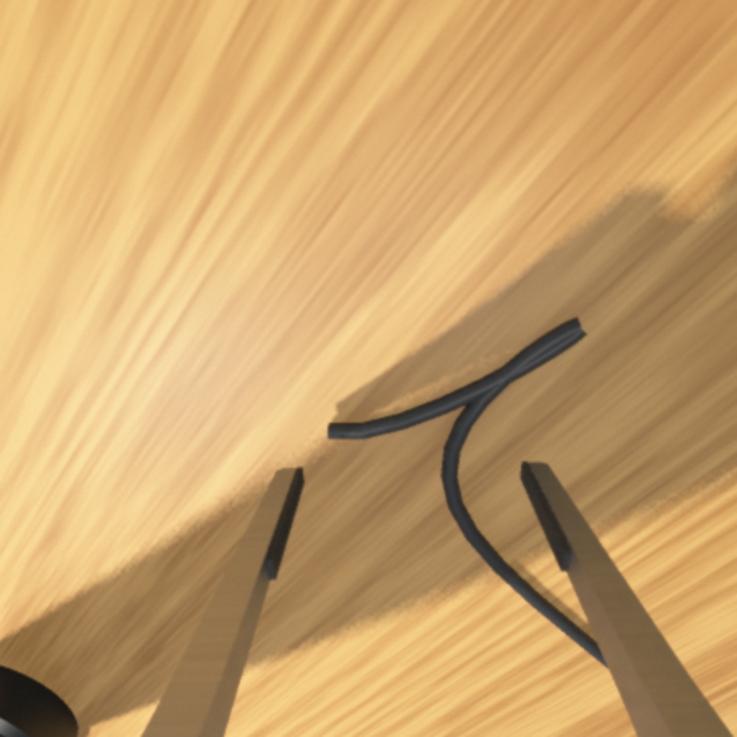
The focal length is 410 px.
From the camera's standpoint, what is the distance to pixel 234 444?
0.150 m

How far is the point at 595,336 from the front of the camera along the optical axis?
119mm

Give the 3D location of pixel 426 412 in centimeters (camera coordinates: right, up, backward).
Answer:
(1.9, -1.4, -13.0)

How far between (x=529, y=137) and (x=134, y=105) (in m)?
0.102

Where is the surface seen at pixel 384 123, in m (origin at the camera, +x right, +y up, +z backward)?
(0.005, 0.063, -0.105)

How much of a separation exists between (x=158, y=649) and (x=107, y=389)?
13.5cm

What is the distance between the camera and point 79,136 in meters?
0.115

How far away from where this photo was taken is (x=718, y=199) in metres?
0.101

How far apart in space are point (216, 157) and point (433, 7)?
65mm

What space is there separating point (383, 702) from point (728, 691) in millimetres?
160

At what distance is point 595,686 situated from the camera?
0.601ft

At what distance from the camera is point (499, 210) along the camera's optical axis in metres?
0.109

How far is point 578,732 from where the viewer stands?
198 mm

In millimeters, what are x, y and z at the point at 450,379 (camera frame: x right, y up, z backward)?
(27, -3, -131)

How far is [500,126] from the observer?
0.102m

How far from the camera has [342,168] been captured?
11.0cm

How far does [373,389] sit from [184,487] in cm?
8.3
